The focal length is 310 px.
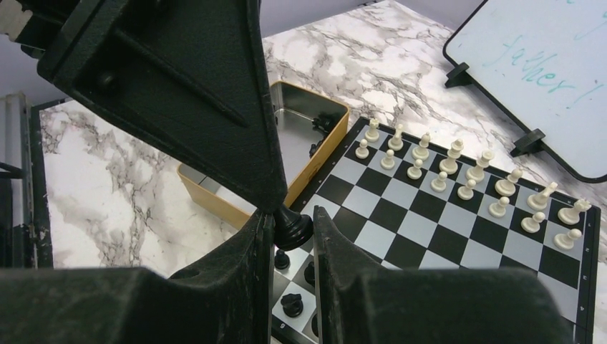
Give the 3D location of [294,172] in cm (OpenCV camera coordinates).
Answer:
(-1.3, -0.2, 38.2)

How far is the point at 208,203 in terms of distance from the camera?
0.334m

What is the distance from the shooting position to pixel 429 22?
616mm

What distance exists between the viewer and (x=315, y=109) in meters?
0.420

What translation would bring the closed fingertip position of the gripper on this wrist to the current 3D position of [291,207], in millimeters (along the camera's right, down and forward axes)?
(-9, 17, 186)

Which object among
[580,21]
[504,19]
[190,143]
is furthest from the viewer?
[504,19]

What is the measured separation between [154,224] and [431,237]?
0.971 ft

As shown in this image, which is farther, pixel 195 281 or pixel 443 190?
pixel 443 190

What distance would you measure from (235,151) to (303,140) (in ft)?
0.996

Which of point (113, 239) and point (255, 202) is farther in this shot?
point (113, 239)

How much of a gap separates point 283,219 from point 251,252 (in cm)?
4.1

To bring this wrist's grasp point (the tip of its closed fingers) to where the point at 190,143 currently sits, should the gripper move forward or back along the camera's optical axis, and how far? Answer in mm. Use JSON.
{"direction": "back", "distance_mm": 38}

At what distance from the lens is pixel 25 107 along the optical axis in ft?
1.604

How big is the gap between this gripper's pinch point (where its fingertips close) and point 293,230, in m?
0.019

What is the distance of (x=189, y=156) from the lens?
0.110 meters

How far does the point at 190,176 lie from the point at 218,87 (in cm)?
26.1

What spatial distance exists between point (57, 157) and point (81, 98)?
41.9 centimetres

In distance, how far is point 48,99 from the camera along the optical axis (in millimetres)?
520

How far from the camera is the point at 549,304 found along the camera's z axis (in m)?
0.031

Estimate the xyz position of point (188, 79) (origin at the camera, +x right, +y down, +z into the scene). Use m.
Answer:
(-0.038, -0.031, 0.101)

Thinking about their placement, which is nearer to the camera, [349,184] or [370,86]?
[349,184]

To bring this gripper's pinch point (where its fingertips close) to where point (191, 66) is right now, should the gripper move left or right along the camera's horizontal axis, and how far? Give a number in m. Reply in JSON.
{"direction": "left", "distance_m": 0.033}

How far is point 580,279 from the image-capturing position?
0.915 ft

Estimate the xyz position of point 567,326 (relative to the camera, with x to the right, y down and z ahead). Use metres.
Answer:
(0.025, 0.015, 0.029)

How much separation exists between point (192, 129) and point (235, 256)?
5.0 centimetres

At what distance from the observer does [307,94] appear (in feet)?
1.336

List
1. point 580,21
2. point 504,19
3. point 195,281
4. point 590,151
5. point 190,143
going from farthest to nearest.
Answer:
point 504,19 → point 580,21 → point 590,151 → point 190,143 → point 195,281
